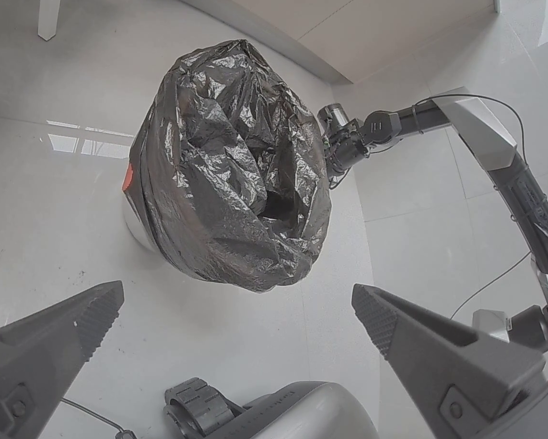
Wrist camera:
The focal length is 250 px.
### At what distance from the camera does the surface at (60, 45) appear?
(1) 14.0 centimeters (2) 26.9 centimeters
2

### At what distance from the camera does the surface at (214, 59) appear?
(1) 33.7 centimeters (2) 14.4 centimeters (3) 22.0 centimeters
3

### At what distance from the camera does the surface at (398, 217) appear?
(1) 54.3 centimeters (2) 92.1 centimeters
2

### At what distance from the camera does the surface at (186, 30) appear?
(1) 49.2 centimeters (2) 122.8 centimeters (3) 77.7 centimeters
1

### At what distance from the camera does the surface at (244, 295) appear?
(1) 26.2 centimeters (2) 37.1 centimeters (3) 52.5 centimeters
3

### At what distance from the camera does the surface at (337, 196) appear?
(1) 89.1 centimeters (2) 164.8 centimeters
1

